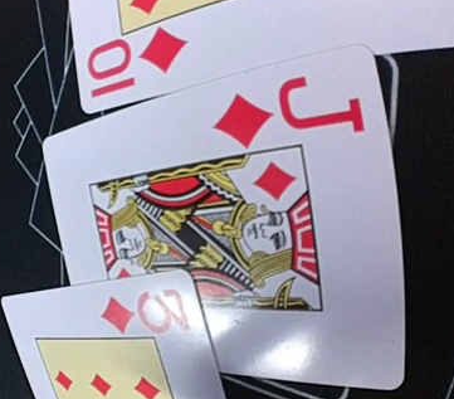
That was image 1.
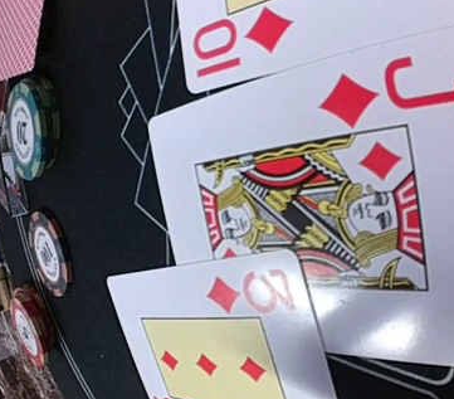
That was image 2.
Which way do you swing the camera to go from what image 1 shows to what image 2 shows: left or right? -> left
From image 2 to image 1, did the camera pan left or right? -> right
